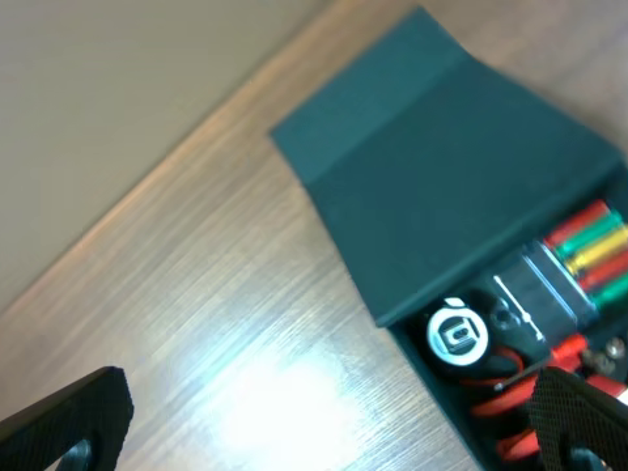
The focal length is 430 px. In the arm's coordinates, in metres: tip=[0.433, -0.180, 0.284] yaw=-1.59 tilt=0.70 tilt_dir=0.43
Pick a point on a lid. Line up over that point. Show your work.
Lid: pixel (436, 157)
Going straight down, the gripper lands at: (444, 331)
Offset right in the picture ≈ -0.002 m
Offset up in the picture ≈ 0.142 m
Picture right, in the arm's axes = (cos(yaw), sin(yaw)) = (cos(-1.59), sin(-1.59)) = (-0.019, -1.000)
Picture up, in the arm's axes = (-sin(yaw), cos(yaw)) = (1.000, -0.019)
Move = offset right * picture right + offset up * picture up = -0.002 * (-0.019, -1.000) + 0.142 * (1.000, -0.019) = (0.142, -0.001) m
Goal = tip + move = (0.433, -0.180) + (0.142, -0.001) = (0.575, -0.181) m
Length of the move = sqrt(0.142^2 + (-0.001)^2) = 0.142 m
Lined up before moving (within 0.02 m)? 0.142 >= 0.02, so no
